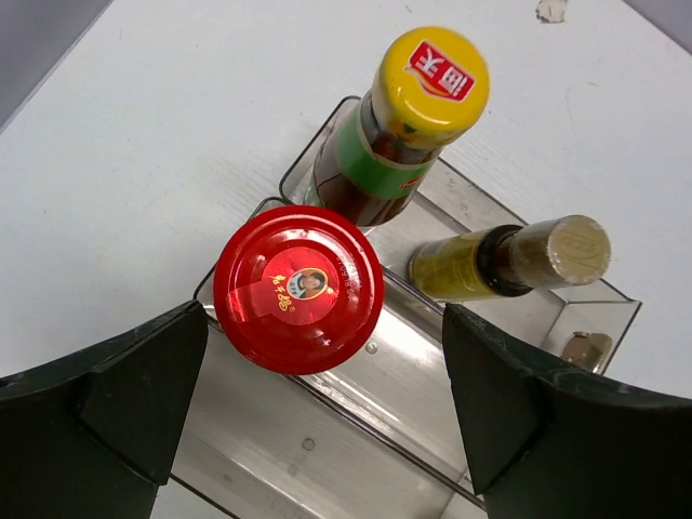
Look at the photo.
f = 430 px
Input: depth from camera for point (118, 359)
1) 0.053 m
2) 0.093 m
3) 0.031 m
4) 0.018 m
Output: 2) 0.093 m
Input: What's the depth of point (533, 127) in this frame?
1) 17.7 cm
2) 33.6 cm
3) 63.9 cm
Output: 2) 33.6 cm
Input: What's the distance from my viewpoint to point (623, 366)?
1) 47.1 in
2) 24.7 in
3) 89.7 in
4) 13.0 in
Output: 4) 13.0 in
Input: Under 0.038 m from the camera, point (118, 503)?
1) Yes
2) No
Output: 2) No
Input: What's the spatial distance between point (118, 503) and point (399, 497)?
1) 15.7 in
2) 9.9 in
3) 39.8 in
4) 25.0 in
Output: 2) 9.9 in
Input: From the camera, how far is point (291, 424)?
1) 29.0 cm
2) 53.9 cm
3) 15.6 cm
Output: 1) 29.0 cm
